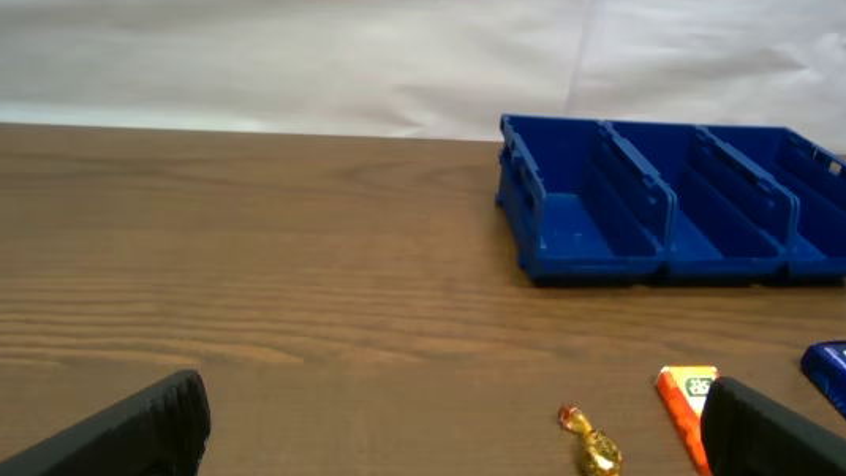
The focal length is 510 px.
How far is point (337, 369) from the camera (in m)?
0.311
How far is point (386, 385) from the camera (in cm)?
30.5
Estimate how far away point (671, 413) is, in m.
0.300
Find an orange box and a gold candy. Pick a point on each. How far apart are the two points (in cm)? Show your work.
Orange box: at (682, 381), depth ≈ 30.5 cm
Gold candy: at (601, 460), depth ≈ 26.1 cm
Difference in the image plane ≈ 6.7 cm
Depth difference = 30.5 - 26.1 = 4.4 cm
Total distance = √(difference in the image plane² + depth difference²) = √(6.7² + 4.4²) = 8.0 cm
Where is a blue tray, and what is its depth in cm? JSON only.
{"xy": [636, 200], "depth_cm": 39.9}
